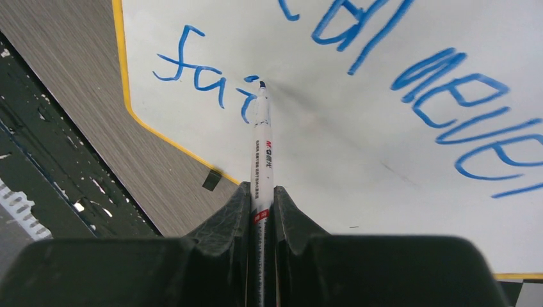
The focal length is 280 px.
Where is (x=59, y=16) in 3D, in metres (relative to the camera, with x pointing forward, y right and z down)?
(0.280, -0.213, -0.144)

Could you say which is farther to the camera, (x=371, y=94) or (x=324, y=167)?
(x=324, y=167)

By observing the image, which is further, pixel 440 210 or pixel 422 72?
pixel 440 210

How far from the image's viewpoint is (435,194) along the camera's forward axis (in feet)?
0.58

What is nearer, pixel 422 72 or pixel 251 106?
pixel 422 72

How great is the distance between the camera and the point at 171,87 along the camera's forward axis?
0.21 metres

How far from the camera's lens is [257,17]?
0.430ft

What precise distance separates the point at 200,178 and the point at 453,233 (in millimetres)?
249

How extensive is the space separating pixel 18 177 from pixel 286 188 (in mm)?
307

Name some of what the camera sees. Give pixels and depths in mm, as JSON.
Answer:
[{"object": "large white orange-framed whiteboard", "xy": [358, 160], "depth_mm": 182}, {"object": "white marker pen", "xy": [262, 137], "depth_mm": 136}]

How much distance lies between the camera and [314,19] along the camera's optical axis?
0.397 ft

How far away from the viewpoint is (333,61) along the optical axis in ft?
0.44

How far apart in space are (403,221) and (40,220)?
39.3cm

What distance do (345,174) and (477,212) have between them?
0.08 metres

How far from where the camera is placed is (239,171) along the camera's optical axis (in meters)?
0.28

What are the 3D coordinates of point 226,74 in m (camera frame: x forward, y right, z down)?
(0.171, -0.026, -0.051)

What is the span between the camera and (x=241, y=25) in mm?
137

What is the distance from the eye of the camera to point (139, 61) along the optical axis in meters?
0.20
